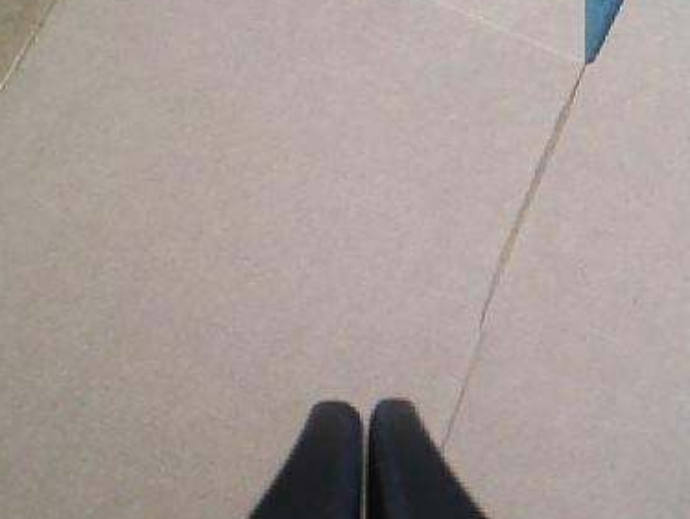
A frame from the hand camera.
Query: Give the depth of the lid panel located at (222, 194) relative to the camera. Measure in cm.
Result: Approx. 31.7 cm.
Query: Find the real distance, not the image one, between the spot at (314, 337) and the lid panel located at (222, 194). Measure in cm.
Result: Approx. 6.0 cm.
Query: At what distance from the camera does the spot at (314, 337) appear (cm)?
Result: Approx. 30.4 cm.
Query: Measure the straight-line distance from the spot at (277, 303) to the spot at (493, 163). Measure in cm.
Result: Approx. 9.2 cm.
